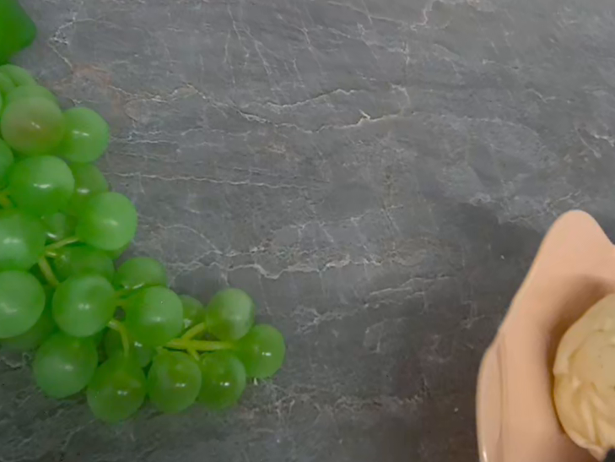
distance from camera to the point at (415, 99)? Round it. Looking through the camera, the point at (415, 99) is about 35 centimetres away.
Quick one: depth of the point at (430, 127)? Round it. The point at (430, 127) lies at roughly 34 centimetres from the camera.
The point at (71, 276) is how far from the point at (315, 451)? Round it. The point at (315, 451) and the point at (71, 276) sit about 11 centimetres from each other.
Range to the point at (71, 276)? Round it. The depth of the point at (71, 276) is 19 centimetres.
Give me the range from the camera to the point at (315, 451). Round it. The camera is separated from the point at (315, 451) by 23 centimetres.
